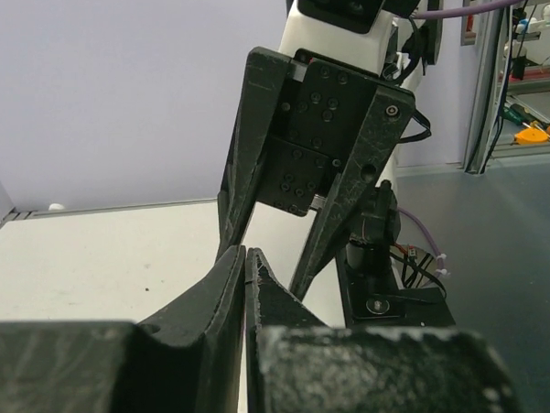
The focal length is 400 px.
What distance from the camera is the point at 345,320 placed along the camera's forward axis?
21.27 inches

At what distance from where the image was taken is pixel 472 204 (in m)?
0.71

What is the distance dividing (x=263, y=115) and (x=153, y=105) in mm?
642

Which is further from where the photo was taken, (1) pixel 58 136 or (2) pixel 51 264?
(1) pixel 58 136

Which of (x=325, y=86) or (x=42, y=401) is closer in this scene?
(x=42, y=401)

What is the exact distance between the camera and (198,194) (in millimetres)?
892

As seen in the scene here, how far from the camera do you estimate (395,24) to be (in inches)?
8.41

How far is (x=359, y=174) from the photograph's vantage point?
0.696ft

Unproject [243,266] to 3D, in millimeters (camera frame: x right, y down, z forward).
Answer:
(-10, 19, 127)

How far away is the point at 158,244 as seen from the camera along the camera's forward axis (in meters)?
0.72

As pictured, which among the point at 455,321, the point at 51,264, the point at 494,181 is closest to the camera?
the point at 455,321

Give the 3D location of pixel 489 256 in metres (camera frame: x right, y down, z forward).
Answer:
(0.320, 0.075, 0.601)

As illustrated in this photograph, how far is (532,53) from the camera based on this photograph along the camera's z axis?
1336mm

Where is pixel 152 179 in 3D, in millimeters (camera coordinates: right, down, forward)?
(-275, -61, 878)

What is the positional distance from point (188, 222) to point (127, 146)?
0.750 feet

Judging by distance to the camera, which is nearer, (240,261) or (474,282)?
(240,261)

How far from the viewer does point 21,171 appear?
881 mm

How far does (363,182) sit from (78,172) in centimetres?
82.8

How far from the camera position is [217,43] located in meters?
0.72

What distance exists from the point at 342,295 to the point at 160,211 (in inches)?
17.02

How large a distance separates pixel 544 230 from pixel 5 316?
0.87 metres

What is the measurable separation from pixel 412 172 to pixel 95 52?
0.67 meters

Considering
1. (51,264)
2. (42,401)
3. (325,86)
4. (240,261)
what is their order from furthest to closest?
(51,264) > (325,86) > (240,261) > (42,401)
